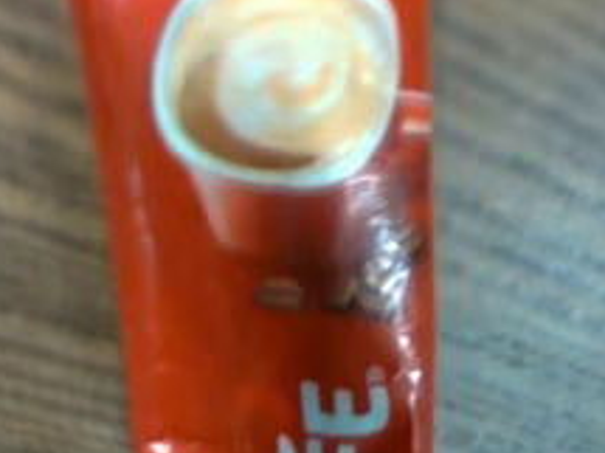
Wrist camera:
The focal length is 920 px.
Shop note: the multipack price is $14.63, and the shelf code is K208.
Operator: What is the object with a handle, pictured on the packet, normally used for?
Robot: Drinking hot beverages
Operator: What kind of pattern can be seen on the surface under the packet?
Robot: The surface has a streaky wood-grain pattern.
Operator: What's the depth to the red Nescafe sachet near (277, 271)? In cm, please. Don't use digits.
Robot: seven centimetres
Operator: The red Nescafe sachet near (277, 271) to the spot at pixel (367, 333), how far? In cm, please. Don't use digits.
Robot: one centimetre
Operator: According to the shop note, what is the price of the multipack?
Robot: The multipack price is $14.63.
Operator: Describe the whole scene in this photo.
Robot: A shiny red packet lies on a wood-grain surface. It is printed with a red cup of frothy coffee, some coffee beans and pale lettering. The picture is a blurry close-up, and the packet runs past the top and bottom edges.
